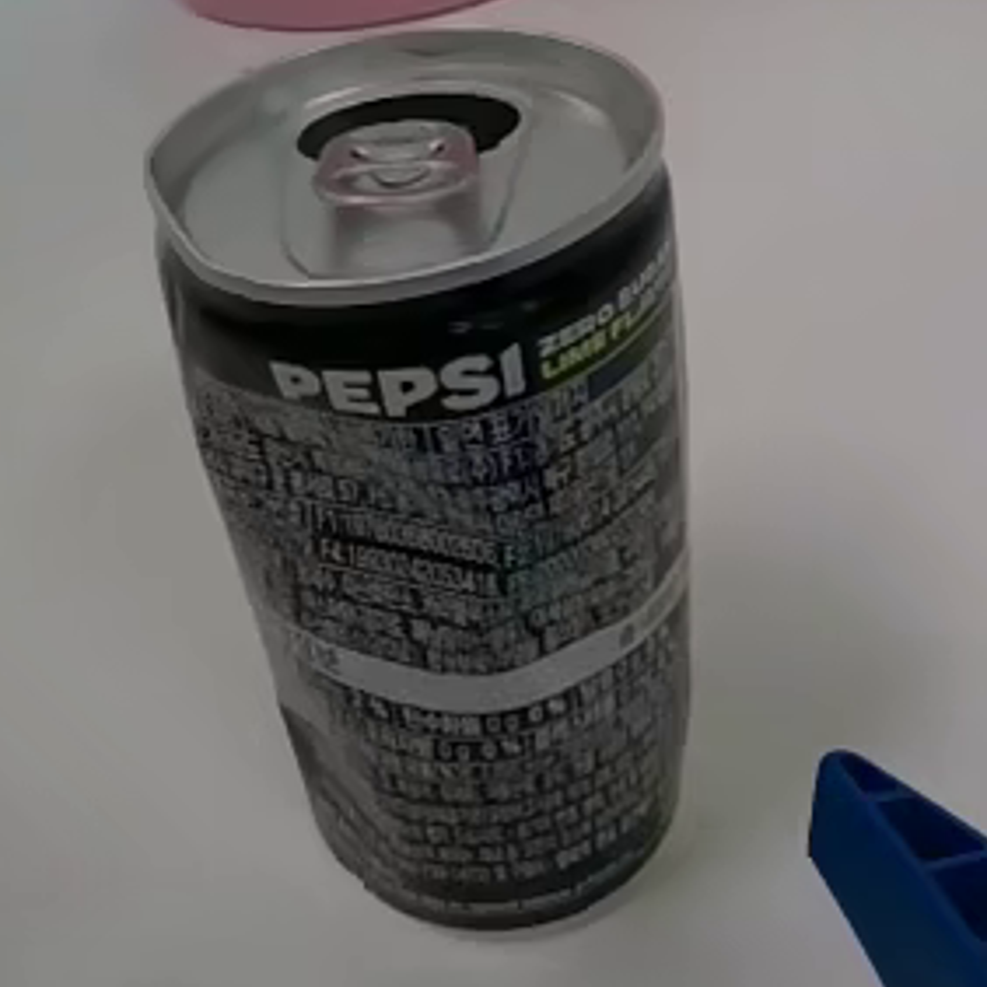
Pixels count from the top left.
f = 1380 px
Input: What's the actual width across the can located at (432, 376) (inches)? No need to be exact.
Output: around 2 inches
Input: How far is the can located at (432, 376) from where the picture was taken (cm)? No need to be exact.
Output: around 12 centimeters
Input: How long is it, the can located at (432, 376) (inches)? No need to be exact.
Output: around 4 inches
